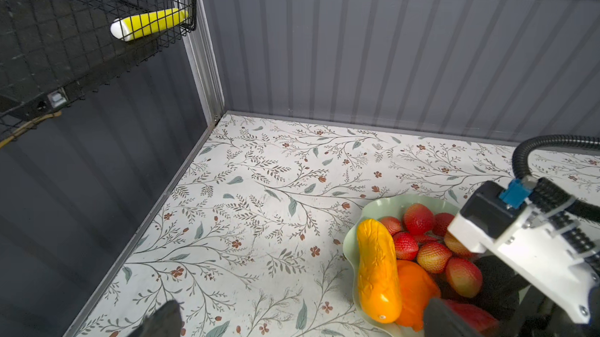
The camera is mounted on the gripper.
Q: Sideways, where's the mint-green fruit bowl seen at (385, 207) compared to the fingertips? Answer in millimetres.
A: right: 134 millimetres
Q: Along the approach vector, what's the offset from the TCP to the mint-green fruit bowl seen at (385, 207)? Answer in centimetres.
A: 25.6 centimetres
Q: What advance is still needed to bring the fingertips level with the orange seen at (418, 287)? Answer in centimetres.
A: 13.6 centimetres
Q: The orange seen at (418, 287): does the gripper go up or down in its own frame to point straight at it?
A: down
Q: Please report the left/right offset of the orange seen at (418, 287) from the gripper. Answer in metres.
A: right: 0.139 metres
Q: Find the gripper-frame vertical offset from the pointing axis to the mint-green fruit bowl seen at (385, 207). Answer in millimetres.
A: down: 128 millimetres
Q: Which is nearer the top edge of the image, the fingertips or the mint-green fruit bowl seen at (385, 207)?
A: the mint-green fruit bowl seen at (385, 207)
